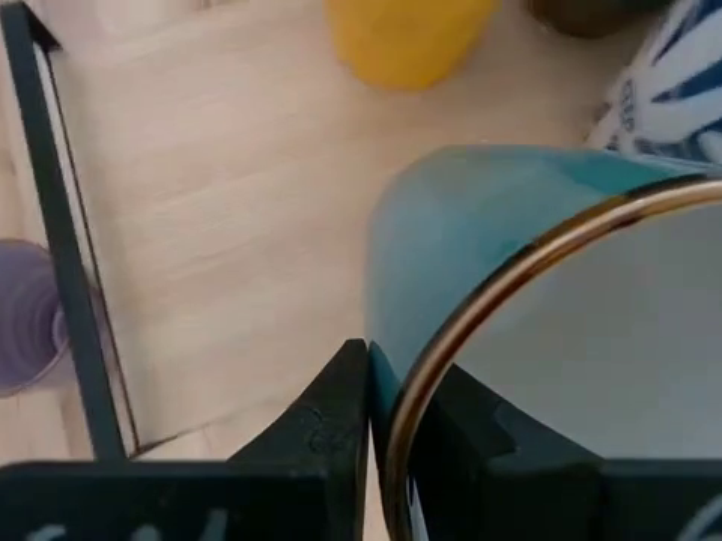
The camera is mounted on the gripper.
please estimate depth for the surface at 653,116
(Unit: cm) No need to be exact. 19 cm.
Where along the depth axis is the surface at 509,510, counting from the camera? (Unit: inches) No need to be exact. 2 in.
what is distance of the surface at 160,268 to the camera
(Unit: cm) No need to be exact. 22 cm.
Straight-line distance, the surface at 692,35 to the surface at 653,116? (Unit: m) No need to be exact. 0.03 m.
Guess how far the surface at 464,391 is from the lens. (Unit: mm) 78 mm.
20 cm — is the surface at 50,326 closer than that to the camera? Nope.
